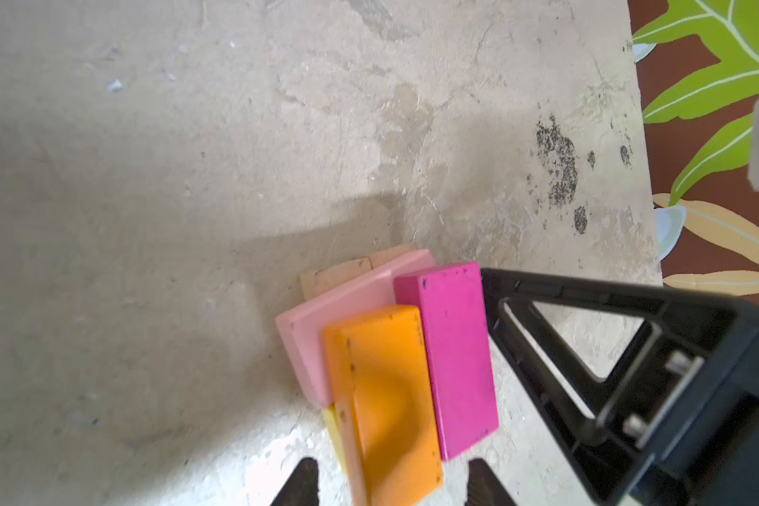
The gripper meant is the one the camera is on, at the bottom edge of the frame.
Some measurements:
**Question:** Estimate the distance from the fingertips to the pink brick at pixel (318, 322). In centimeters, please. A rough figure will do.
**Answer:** 5 cm.

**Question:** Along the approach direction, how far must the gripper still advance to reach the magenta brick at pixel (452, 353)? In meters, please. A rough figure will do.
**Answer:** 0.03 m.

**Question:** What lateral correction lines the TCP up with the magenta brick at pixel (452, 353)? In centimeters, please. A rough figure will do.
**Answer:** Right: 2 cm.

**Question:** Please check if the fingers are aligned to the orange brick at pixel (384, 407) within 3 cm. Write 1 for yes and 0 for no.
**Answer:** 1

